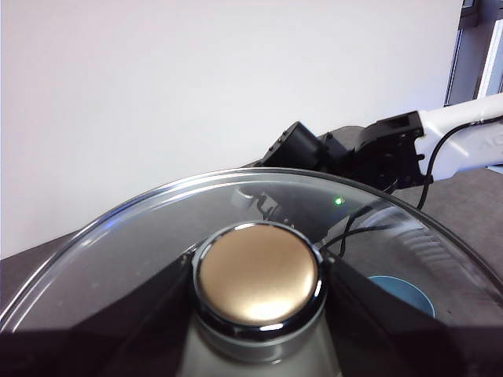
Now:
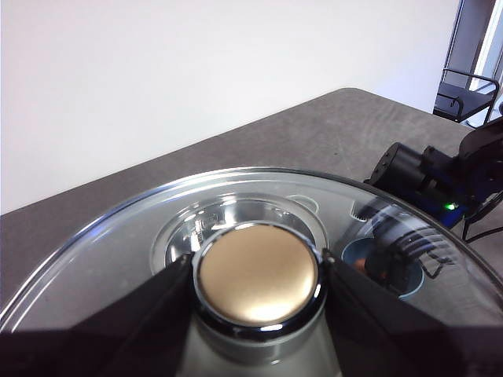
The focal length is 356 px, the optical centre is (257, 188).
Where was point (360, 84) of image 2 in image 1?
[361, 121]
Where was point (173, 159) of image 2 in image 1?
hidden
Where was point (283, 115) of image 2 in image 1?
hidden
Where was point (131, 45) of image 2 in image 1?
[142, 91]
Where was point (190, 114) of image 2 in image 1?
[197, 153]
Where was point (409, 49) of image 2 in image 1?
[409, 87]
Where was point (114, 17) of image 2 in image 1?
[127, 66]
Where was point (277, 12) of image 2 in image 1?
[280, 58]
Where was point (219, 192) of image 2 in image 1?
hidden
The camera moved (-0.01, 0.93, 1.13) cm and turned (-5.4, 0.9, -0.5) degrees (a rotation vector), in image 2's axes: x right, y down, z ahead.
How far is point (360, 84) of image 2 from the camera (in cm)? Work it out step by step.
Same point in image 1: (361, 121)
Lens distortion: small
With the camera's turn undone = (361, 121) rotated by (5.4, -0.9, 0.5) degrees = (358, 87)
Parallax in y = 87 - 84 = 3 px, too small to triangulate
Estimated depth: about 131.2 cm
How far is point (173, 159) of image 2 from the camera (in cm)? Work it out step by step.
Same point in image 1: hidden, so can't triangulate
Estimated depth: about 92.7 cm
